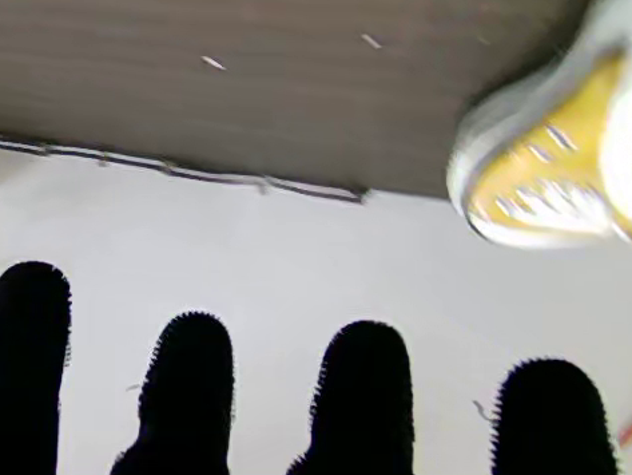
the spot at x=34, y=48 range from camera: 0.358 meters
distant one of the spot at x=446, y=12, the spot at x=352, y=121: the spot at x=352, y=121
farther object (the spot at x=388, y=143 | the spot at x=98, y=196): the spot at x=98, y=196
more distant of the spot at x=515, y=155 / the spot at x=517, y=339: the spot at x=517, y=339
Euclidean the spot at x=388, y=143–the spot at x=98, y=196: 0.216 meters
